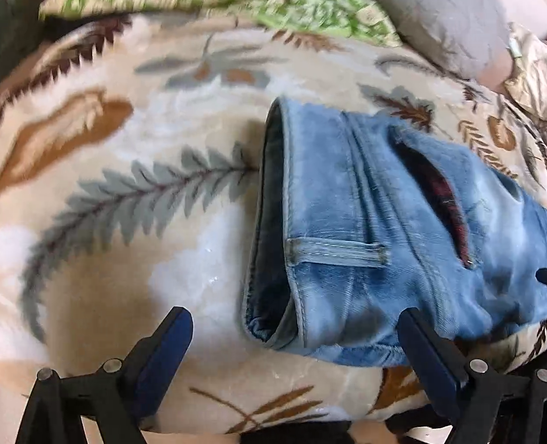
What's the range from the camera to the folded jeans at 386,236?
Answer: 14.0 cm.
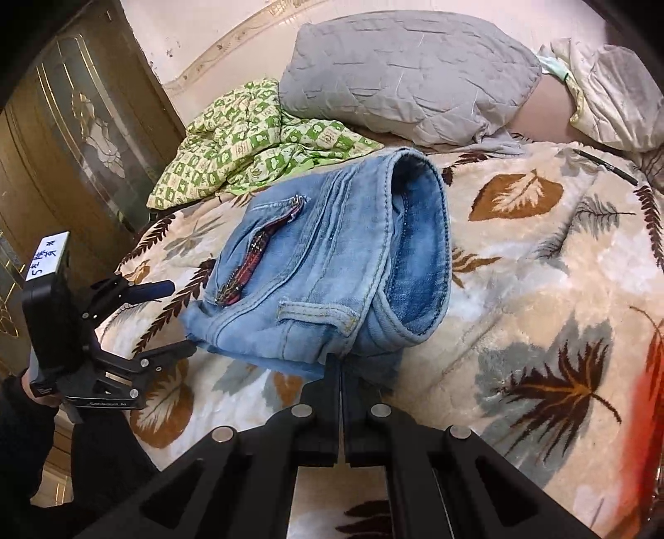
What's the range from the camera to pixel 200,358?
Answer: 23.9 cm.
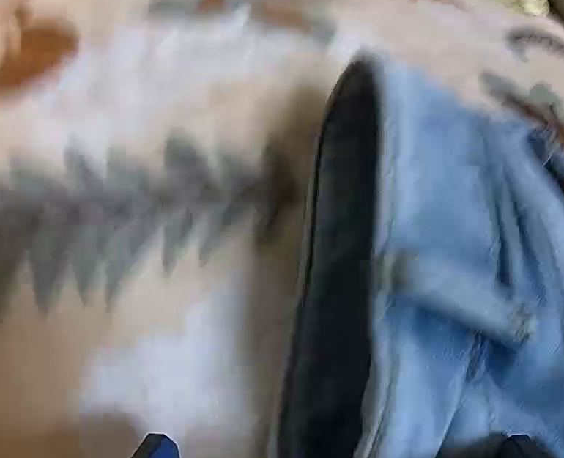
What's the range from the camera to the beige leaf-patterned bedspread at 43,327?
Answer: 13.7 cm.
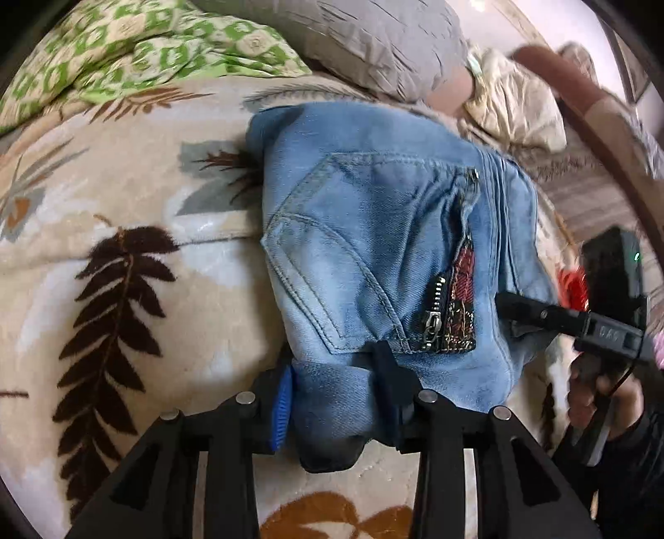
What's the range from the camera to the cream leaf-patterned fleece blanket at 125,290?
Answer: 9.7 cm.
